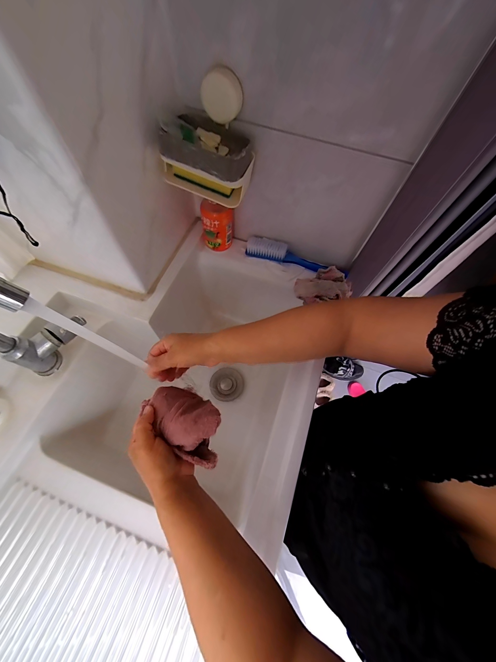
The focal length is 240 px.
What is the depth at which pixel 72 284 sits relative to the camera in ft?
1.573

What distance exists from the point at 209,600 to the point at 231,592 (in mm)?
22

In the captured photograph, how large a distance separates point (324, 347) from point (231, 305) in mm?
376

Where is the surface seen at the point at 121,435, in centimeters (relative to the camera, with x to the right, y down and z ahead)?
(-30.9, 25.3, 58.5)

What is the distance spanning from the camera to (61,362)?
0.449 metres

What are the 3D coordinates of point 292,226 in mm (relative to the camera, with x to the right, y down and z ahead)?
(94, -219, 504)

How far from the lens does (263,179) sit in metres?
0.448

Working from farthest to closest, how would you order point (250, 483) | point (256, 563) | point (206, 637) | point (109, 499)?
point (250, 483) > point (109, 499) > point (256, 563) > point (206, 637)

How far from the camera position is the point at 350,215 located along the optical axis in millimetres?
442

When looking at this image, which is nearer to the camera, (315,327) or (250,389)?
(315,327)

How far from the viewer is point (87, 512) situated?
36.4 centimetres

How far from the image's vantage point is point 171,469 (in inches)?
12.13

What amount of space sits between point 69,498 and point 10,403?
19.3 centimetres

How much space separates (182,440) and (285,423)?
0.723 ft

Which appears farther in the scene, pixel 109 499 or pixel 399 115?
pixel 399 115

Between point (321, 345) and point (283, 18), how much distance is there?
39.4cm

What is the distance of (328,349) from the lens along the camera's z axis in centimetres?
33.9

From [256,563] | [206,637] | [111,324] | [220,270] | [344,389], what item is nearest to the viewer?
[206,637]

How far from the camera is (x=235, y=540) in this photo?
11.50 inches

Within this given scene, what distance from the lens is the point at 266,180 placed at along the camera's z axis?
1.465 ft

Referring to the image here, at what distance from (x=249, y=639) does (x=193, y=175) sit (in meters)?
0.557

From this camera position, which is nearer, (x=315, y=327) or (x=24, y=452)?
(x=315, y=327)

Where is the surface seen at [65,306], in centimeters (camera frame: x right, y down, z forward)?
(-37.0, -4.9, 48.9)
